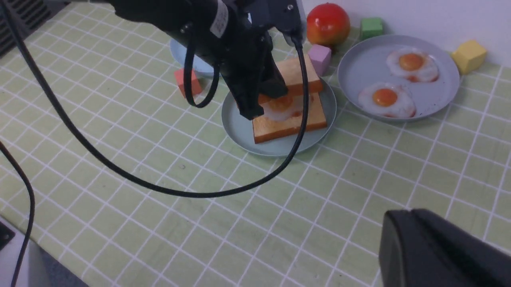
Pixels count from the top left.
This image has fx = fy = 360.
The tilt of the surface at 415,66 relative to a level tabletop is 6°.
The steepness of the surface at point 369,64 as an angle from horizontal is 2°.
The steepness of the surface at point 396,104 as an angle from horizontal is 3°.
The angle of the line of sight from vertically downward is 35°.
